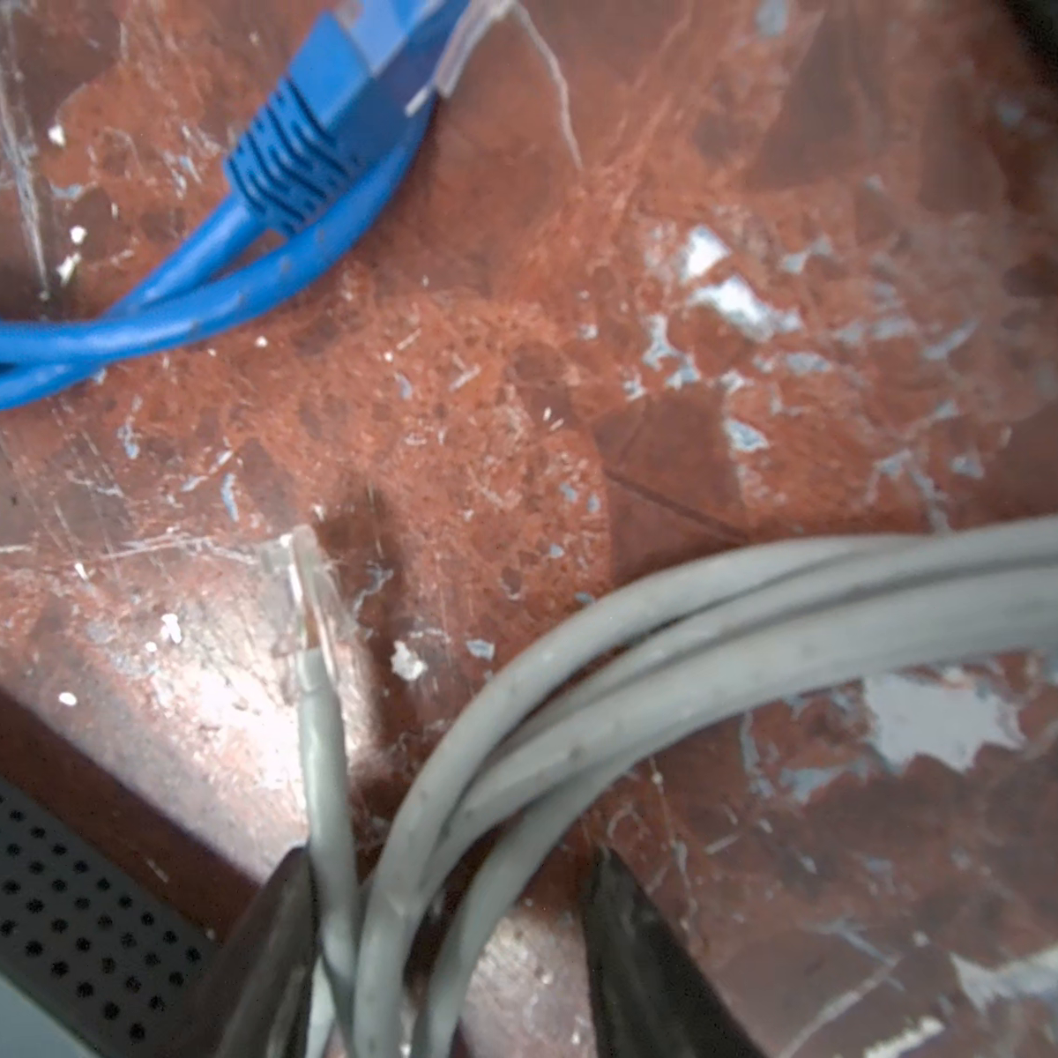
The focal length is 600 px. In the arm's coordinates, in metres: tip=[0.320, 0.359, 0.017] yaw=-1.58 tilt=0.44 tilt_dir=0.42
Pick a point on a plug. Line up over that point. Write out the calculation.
Plug: pixel (300, 587)
Going straight down, the gripper lands at: (436, 874)
Offset right in the picture ≈ -0.024 m
Offset up in the picture ≈ 0.041 m
Picture right, in the arm's axes = (cos(yaw), sin(yaw)) = (cos(-1.58), sin(-1.58)) = (-0.009, -1.000)
Picture up, in the arm's axes = (-sin(yaw), cos(yaw)) = (1.000, -0.009)
Move = offset right × picture right + offset up × picture up = -0.024 × (-0.009, -1.000) + 0.041 × (1.000, -0.009) = (0.041, 0.024) m
New position = tip + move = (0.320, 0.359) + (0.041, 0.024) = (0.361, 0.383) m
Length of the move = √(0.041² + 0.024²) = 0.048 m
Lined up already (within 0.02 m)? 0.048 ≥ 0.02, so no
